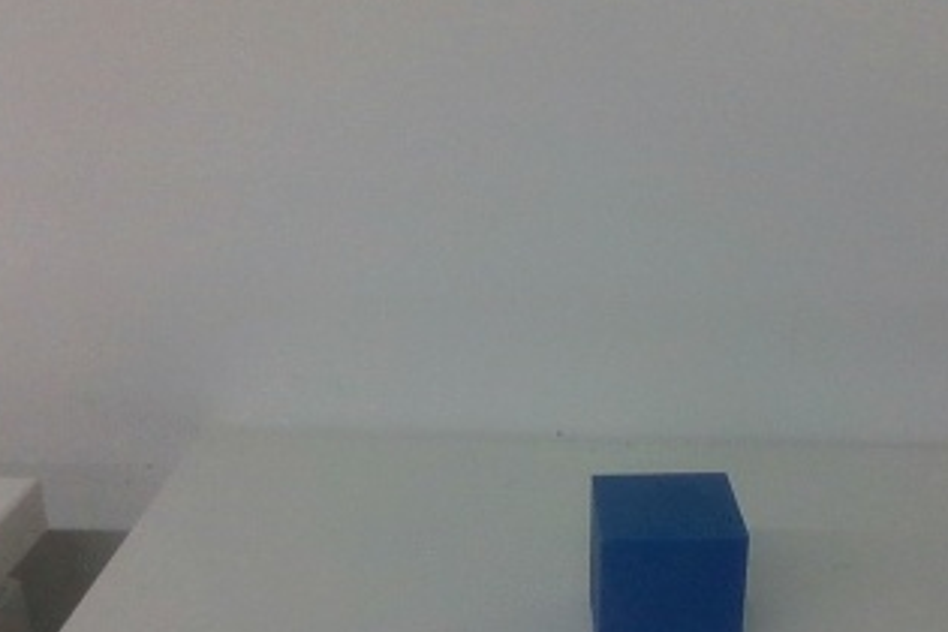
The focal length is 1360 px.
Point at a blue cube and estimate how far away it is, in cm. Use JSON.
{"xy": [669, 564], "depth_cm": 44.3}
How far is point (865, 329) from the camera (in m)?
0.61
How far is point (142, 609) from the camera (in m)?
0.50
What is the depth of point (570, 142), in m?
0.58
